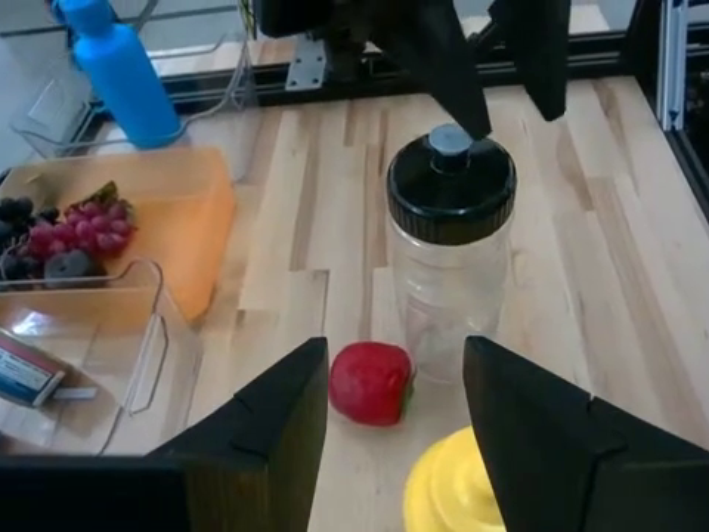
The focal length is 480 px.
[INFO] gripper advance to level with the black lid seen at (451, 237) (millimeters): 135
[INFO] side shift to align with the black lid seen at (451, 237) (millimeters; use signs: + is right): 37
